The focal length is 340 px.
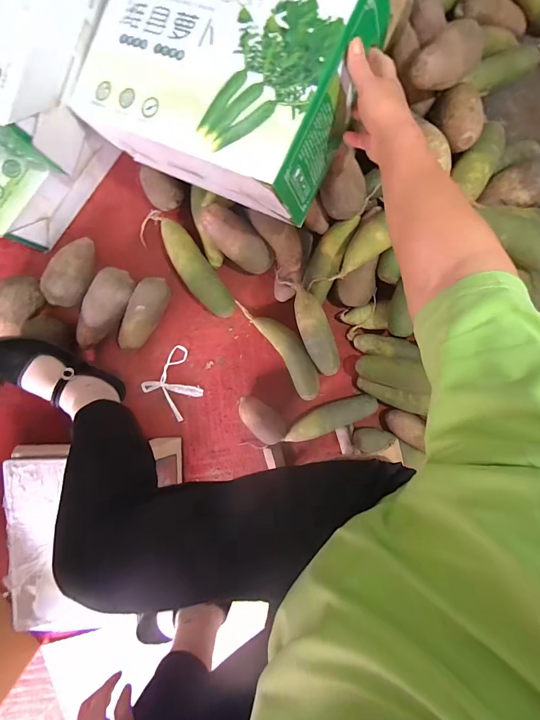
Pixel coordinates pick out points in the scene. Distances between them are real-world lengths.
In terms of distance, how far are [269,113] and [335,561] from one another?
1.531ft

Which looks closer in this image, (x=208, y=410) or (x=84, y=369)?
(x=84, y=369)

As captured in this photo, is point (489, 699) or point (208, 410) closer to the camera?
point (489, 699)

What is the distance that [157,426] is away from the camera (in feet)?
2.382

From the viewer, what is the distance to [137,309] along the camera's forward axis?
0.646 meters

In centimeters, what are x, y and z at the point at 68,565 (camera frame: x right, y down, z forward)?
(-20.5, 20.9, 35.5)

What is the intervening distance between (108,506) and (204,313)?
41.3 cm

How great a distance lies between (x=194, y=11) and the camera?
434mm

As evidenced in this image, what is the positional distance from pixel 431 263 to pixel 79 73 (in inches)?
21.53

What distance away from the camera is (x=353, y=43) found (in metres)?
0.376

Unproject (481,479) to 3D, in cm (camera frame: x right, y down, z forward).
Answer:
(11.5, 6.5, 18.9)

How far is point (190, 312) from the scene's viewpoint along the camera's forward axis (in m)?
0.723

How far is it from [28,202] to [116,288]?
0.183 meters

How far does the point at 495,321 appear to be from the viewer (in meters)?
0.230

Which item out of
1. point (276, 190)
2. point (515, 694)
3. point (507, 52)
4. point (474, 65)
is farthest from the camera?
point (507, 52)

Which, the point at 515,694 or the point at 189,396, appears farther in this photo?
the point at 189,396

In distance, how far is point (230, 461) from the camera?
761mm

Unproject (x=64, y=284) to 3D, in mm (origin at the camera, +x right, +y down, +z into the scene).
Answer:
(-378, -139, 635)

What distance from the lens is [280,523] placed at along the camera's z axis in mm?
555

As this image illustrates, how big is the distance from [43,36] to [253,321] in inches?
19.71

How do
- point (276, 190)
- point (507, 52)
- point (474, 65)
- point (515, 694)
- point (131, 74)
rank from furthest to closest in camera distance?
point (507, 52)
point (474, 65)
point (131, 74)
point (276, 190)
point (515, 694)

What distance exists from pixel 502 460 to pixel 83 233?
2.653ft

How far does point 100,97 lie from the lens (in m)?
0.477
